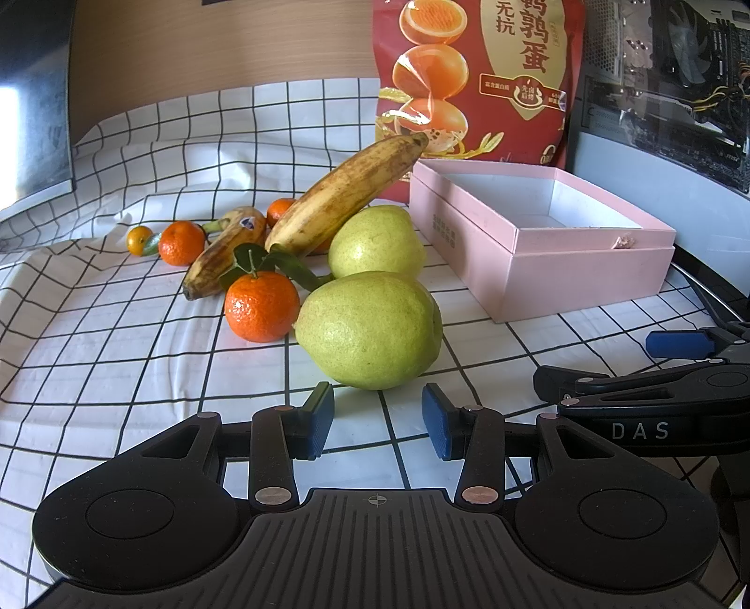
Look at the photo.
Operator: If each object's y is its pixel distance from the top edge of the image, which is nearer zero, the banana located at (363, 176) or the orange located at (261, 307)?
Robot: The banana
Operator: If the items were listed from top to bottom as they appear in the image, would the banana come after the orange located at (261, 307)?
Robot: No
